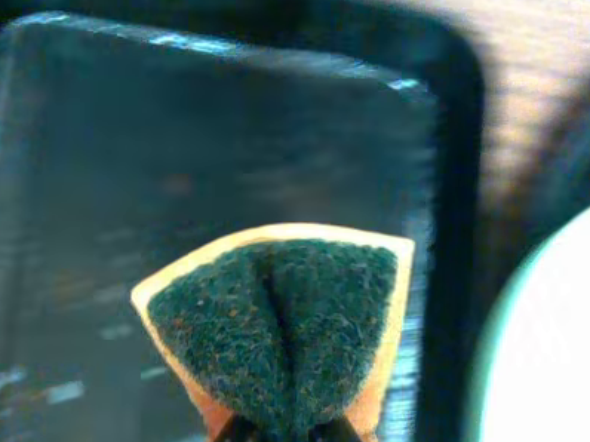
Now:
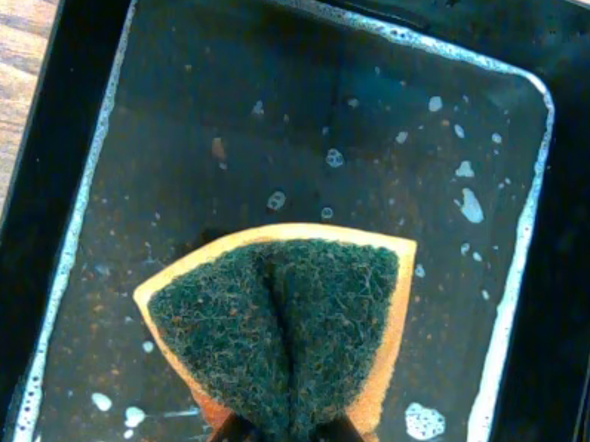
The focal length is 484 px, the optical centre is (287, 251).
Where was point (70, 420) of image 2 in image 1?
out of view
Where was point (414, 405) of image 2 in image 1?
hidden
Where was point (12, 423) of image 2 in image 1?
out of view
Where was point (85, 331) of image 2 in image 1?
out of view
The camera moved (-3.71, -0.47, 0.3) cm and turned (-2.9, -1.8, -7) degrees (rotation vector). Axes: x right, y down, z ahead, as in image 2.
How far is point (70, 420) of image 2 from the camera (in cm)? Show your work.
In image 1: out of view, so can't triangulate
Depth by eye ≈ 16.7 cm
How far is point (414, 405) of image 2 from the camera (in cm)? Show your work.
In image 1: hidden, so can't triangulate
Depth by eye ≈ 18.7 cm
